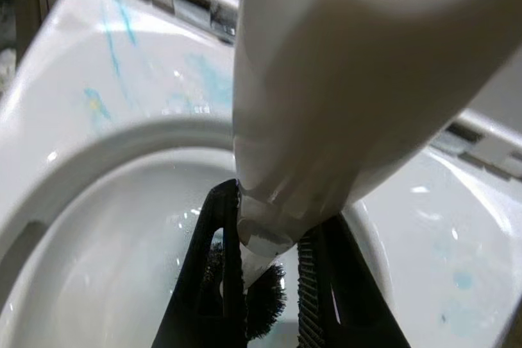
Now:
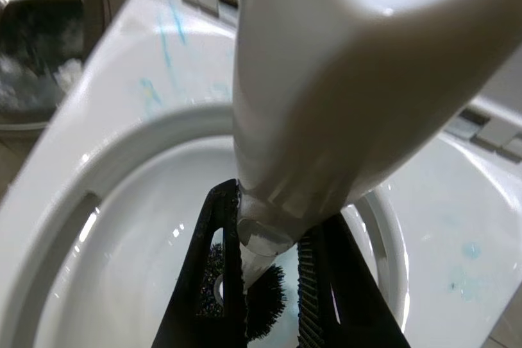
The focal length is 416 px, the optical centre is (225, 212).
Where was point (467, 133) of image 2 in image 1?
[456, 149]
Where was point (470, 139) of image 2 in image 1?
[459, 154]
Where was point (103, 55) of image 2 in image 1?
[38, 58]
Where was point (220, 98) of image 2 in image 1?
[179, 110]
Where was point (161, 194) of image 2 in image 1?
[117, 213]
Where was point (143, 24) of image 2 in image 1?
[84, 20]
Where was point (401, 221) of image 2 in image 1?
[388, 248]
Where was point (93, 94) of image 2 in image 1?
[28, 106]
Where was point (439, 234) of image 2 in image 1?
[429, 262]
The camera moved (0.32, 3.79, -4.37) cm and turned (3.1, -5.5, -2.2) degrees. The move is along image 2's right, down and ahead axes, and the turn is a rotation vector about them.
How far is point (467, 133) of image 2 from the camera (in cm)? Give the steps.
Same point in image 1: (456, 149)
Lens distortion: small
Without the rotation = (456, 149) rotated by (-3.1, 5.5, 2.2) degrees = (512, 179)
Parallax in y = 179 − 133 = 46 px
Pixels from centre = 179 − 212 = -33 px
Depth = (focal length × move down − pixels from centre × move ahead) ÷ parallax = (416 × 3.79 − (-33) × (-4.37)) ÷ 46 = (1576.64 − 144.21) ÷ 46 = 1432.43 ÷ 46 = 31.1 cm
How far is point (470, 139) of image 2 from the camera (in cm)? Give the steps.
Same point in image 1: (459, 154)
Lens distortion: small
Without the rotation = (459, 154) rotated by (-3.1, 5.5, 2.2) degrees = (515, 184)
Parallax in x = 515 − 470 = 45 px
Pixels from centre = 515 − 225 = 290 px
Depth = (focal length × move right − pixels from centre × move ahead) ÷ parallax = (416 × 0.32 − 290 × (-4.37)) ÷ 45 = (133.12 − (-1267.3)) ÷ 45 = 1400.42 ÷ 45 = 31.1 cm
